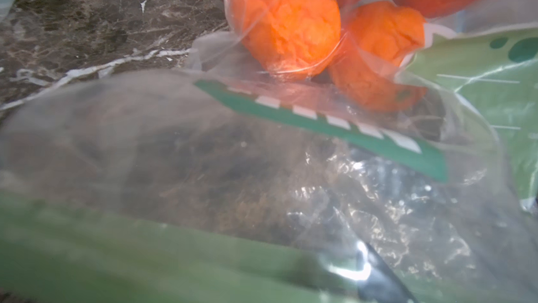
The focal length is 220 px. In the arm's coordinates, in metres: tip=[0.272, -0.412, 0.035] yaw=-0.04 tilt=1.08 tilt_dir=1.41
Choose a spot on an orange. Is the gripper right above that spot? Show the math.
Orange: at (399, 33)
Going straight down, the gripper lands at: (278, 260)
Offset right in the picture ≈ 0.049 m
Offset up in the picture ≈ 0.096 m
Picture right, in the arm's axes = (cos(yaw), sin(yaw)) = (cos(-0.04), sin(-0.04)) = (0.999, -0.040)
Picture up, in the arm's axes = (-sin(yaw), cos(yaw)) = (0.040, 0.999)
Move = offset right * picture right + offset up * picture up = 0.049 * (0.999, -0.040) + 0.096 * (0.040, 0.999) = (0.053, 0.094) m
Goal = tip + move = (0.272, -0.412) + (0.053, 0.094) = (0.325, -0.318) m
Distance to move = sqrt(0.053^2 + 0.094^2) = 0.108 m
Lined up (within 0.02 m)? 0.108 >= 0.02, so no
